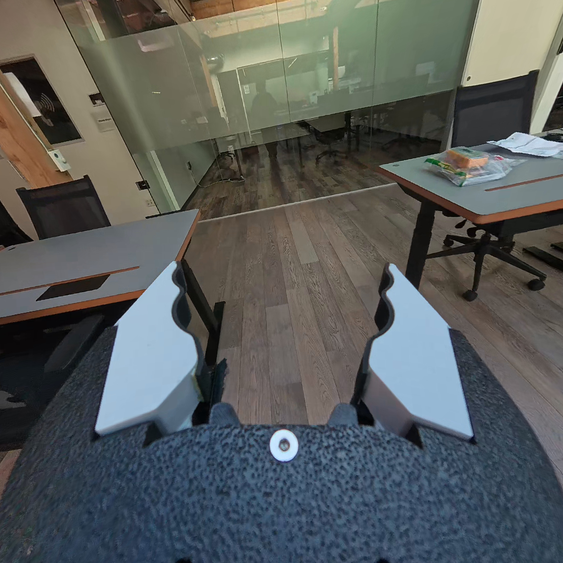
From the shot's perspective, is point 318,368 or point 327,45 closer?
point 318,368

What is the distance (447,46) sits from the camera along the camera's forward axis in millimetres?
2434

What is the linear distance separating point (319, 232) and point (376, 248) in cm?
64.1

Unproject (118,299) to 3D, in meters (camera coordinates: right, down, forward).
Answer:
(-0.591, 0.065, 0.855)

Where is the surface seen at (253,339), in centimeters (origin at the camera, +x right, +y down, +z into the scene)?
(-17.5, 36.8, 148.8)

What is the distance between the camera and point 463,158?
994 mm

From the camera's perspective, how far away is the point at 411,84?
102.00 inches

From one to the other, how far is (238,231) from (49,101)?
2.729m

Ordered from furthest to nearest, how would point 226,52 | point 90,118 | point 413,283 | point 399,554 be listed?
point 90,118 → point 226,52 → point 413,283 → point 399,554

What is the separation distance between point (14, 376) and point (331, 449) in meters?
1.143

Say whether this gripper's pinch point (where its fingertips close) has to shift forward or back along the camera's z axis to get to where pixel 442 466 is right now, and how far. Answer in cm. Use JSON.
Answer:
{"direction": "back", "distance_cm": 10.3}

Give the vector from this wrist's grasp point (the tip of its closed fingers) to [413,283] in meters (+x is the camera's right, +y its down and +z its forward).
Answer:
(0.758, 0.026, 1.207)

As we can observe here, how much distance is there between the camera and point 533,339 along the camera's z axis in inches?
47.39

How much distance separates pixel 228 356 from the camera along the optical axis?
4.663 ft

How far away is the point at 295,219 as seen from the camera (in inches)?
111.57

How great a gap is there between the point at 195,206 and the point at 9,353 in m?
3.404

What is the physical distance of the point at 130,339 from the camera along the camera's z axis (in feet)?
0.258

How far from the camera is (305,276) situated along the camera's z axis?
1.926 metres

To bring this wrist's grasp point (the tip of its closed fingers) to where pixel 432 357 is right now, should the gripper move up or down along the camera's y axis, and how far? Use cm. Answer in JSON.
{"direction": "down", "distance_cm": 3.9}

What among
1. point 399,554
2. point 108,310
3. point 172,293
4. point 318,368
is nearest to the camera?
point 399,554

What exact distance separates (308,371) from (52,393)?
1021 millimetres

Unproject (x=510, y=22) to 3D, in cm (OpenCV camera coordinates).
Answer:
(230.5, -260.2, 237.3)

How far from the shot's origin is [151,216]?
3685 millimetres

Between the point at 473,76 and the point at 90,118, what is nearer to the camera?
the point at 473,76

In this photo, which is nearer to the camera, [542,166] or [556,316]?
[542,166]

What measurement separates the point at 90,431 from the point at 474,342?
161.5 centimetres

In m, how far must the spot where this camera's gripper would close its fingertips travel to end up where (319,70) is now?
3.188
